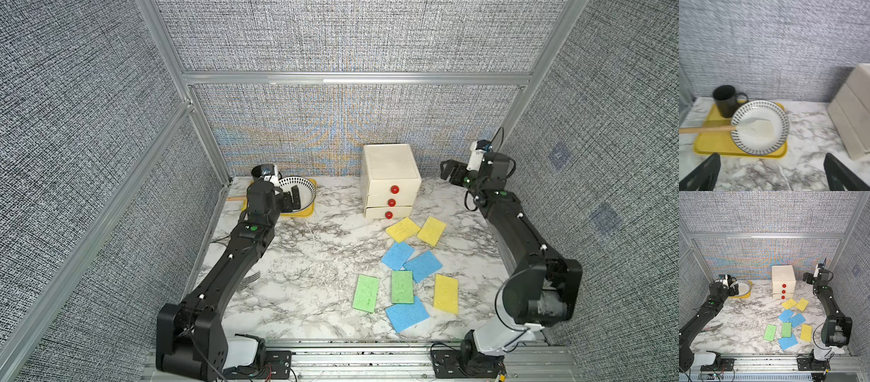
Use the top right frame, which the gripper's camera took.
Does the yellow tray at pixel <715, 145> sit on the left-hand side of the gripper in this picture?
Yep
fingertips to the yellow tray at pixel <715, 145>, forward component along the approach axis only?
Around 180 mm
